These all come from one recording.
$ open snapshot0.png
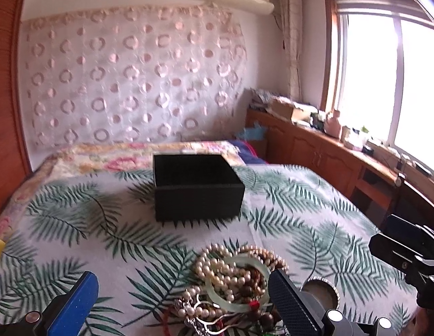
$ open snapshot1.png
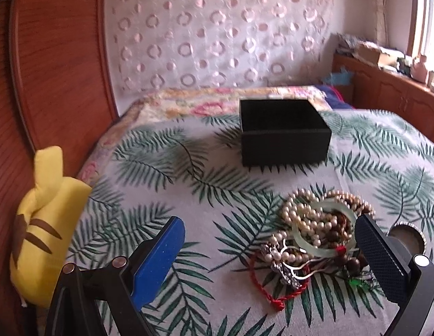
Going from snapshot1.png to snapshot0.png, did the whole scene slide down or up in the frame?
down
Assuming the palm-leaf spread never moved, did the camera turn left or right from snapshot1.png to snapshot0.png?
right
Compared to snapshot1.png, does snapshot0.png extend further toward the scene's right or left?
right
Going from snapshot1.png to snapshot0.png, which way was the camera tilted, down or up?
up
